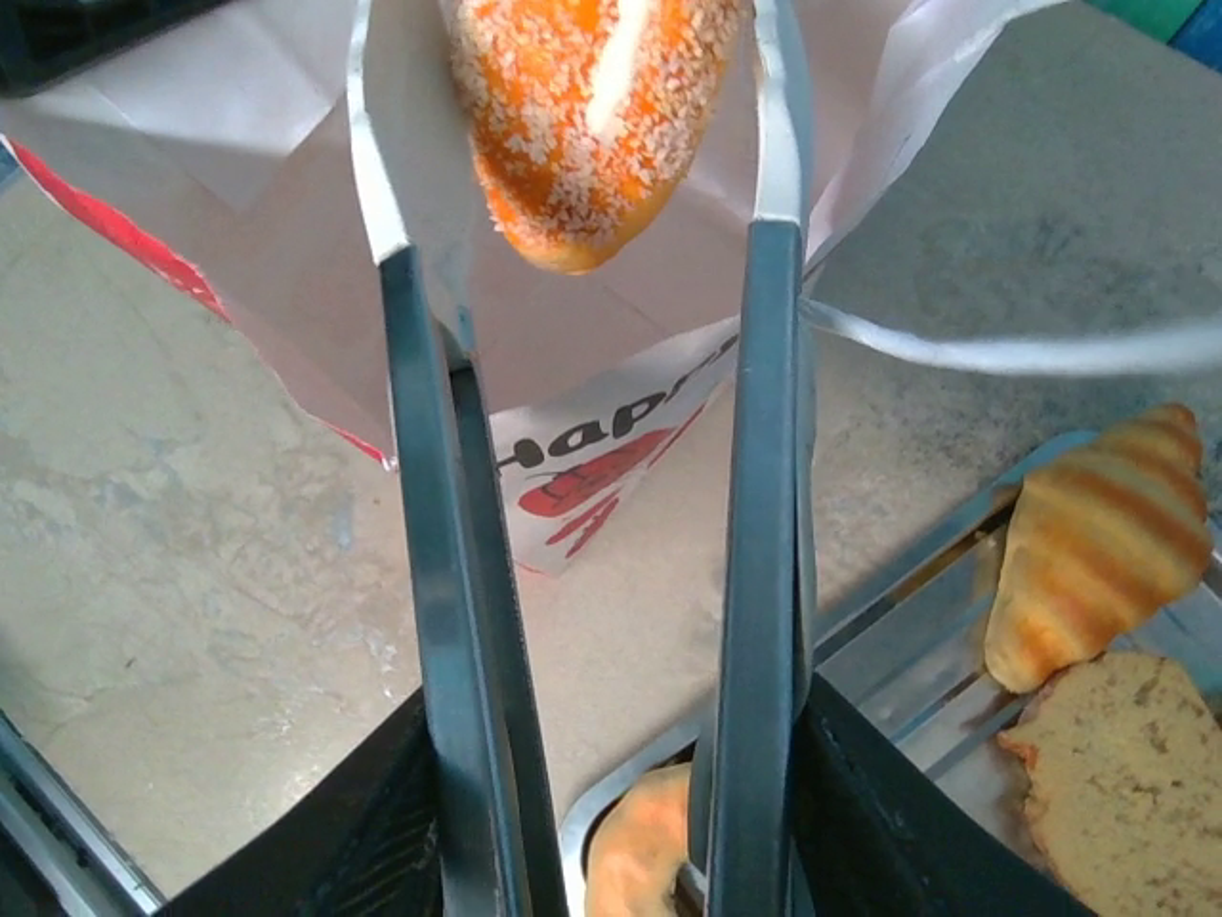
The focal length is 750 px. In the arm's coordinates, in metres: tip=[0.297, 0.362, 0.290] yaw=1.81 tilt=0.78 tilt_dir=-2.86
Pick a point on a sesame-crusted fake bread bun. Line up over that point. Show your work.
Sesame-crusted fake bread bun: pixel (587, 96)
Spot straight below the gripper: (650, 690)
Error right in the image ≈ -0.006 m
Error up in the image ≈ 0.099 m
Image right, in the arm's axes = (cos(yaw), sin(yaw)) = (cos(1.81), sin(1.81)) = (-0.237, 0.972)
Image up, in the arm's axes = (-sin(yaw), cos(yaw)) = (-0.972, -0.237)
Move = error right · image right + error up · image up = -0.006 · (-0.237, 0.972) + 0.099 · (-0.972, -0.237) = (-0.095, -0.029) m
Goal = tip + move = (0.297, 0.362) + (-0.095, -0.029) = (0.202, 0.333) m
Distance to move = √((-0.095)² + (-0.029)²) = 0.099 m
Lined up before the move (within 0.02 m)? 0.099 ≥ 0.02, so no
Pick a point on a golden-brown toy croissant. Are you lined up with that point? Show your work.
Golden-brown toy croissant: pixel (1110, 543)
Spot straight below the gripper: (650, 690)
Error right in the image ≈ 0.199 m
Error up in the image ≈ 0.059 m
Image right, in the arm's axes = (cos(yaw), sin(yaw)) = (cos(1.81), sin(1.81)) = (-0.237, 0.972)
Image up, in the arm's axes = (-sin(yaw), cos(yaw)) = (-0.972, -0.237)
Move = error right · image right + error up · image up = 0.199 · (-0.237, 0.972) + 0.059 · (-0.972, -0.237) = (-0.105, 0.179) m
Goal = tip + move = (0.297, 0.362) + (-0.105, 0.179) = (0.192, 0.541) m
Distance to move = √((-0.105)² + 0.179²) = 0.208 m
Lined up (within 0.02 m)? 0.208 ≥ 0.02, so no
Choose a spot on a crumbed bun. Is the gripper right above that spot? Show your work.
Crumbed bun: pixel (1117, 744)
Spot straight below the gripper: (650, 690)
Error right in the image ≈ 0.202 m
Error up in the image ≈ -0.025 m
Image right, in the arm's axes = (cos(yaw), sin(yaw)) = (cos(1.81), sin(1.81)) = (-0.237, 0.972)
Image up, in the arm's axes = (-sin(yaw), cos(yaw)) = (-0.972, -0.237)
Move = error right · image right + error up · image up = 0.202 · (-0.237, 0.972) + (-0.025) · (-0.972, -0.237) = (-0.024, 0.202) m
Goal = tip + move = (0.297, 0.362) + (-0.024, 0.202) = (0.273, 0.564) m
Distance to move = √((-0.024)² + 0.202²) = 0.203 m
Lined up (within 0.02 m)? 0.203 ≥ 0.02, so no
